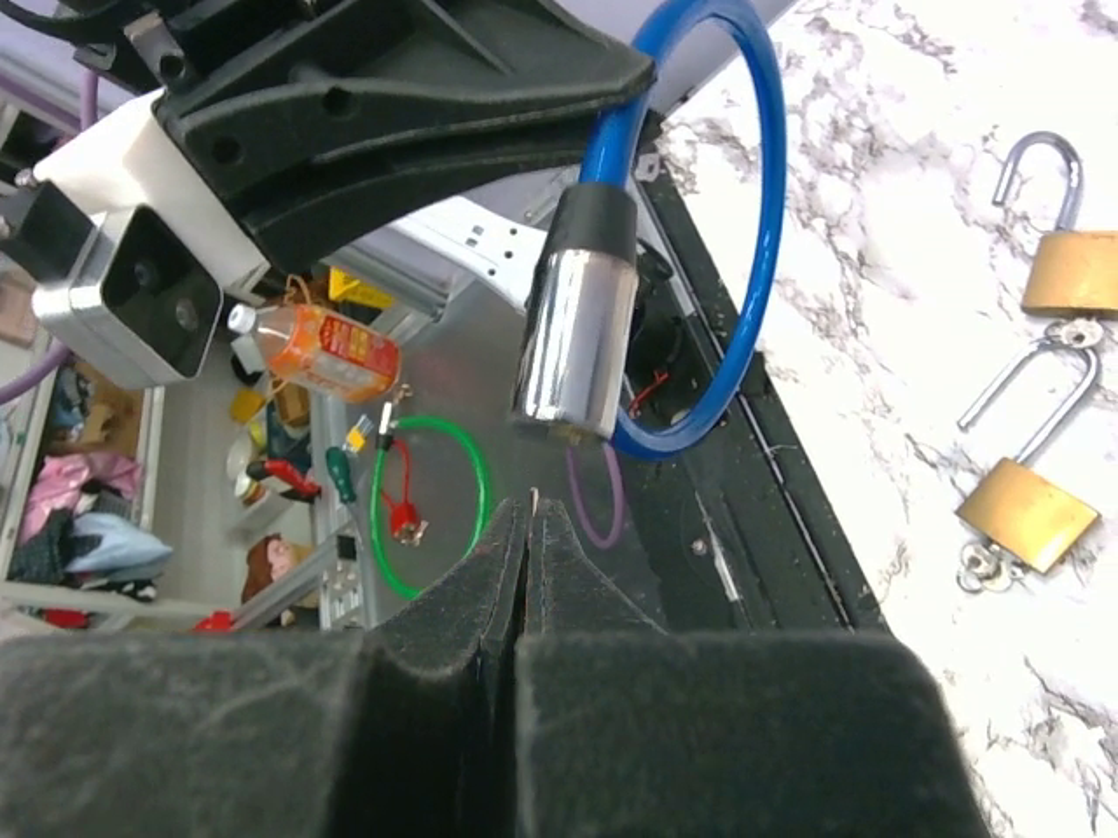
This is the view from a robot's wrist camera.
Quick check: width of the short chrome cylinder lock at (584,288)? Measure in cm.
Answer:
2.4 cm
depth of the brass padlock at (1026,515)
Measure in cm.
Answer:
38.9 cm
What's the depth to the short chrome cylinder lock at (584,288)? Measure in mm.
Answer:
150 mm
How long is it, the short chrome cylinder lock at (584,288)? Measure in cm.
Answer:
6.0 cm
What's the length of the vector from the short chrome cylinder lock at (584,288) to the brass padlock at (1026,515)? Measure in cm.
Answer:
36.3 cm
